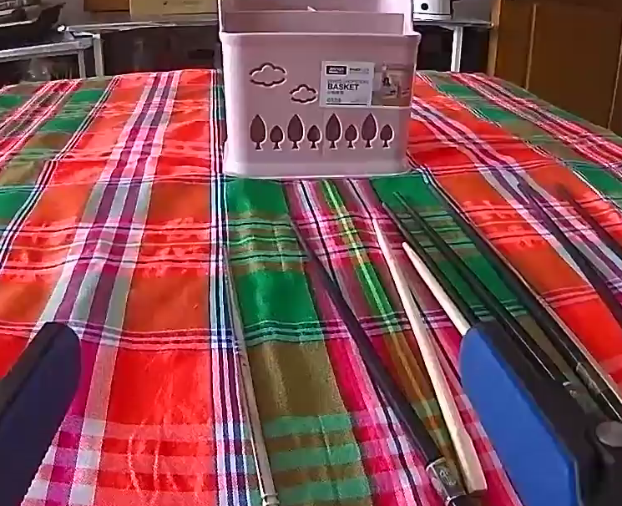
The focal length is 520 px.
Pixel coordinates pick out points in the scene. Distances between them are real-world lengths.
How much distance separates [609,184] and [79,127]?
0.50 metres

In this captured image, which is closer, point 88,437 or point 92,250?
point 88,437

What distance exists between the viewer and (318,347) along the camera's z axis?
227mm

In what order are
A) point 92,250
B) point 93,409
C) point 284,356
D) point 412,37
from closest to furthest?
point 93,409, point 284,356, point 92,250, point 412,37

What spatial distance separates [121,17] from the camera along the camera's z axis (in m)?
1.29

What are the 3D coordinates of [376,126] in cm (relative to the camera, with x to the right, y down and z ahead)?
(5.0, -9.4, 37.5)

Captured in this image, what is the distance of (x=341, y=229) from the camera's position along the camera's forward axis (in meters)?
0.32

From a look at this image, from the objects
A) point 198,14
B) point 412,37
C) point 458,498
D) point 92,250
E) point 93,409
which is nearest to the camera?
point 458,498

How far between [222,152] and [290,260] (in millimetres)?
168

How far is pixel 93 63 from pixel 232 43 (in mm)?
1030

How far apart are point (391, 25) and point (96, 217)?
266mm

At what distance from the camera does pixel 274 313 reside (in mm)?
245

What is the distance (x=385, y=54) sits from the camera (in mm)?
345

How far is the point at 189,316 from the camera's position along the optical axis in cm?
24.0

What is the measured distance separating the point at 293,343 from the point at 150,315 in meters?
0.07

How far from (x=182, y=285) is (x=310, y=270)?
0.226 feet

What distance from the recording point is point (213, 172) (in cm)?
37.6

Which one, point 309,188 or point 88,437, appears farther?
point 309,188

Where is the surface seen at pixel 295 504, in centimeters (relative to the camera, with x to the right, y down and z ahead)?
(-0.4, 8.5, 15.7)

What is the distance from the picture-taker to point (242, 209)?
0.33 m

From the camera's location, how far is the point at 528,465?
8.0 cm

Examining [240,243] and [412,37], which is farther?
[412,37]

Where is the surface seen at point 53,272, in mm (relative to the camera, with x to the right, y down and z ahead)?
(-142, 14, 259)
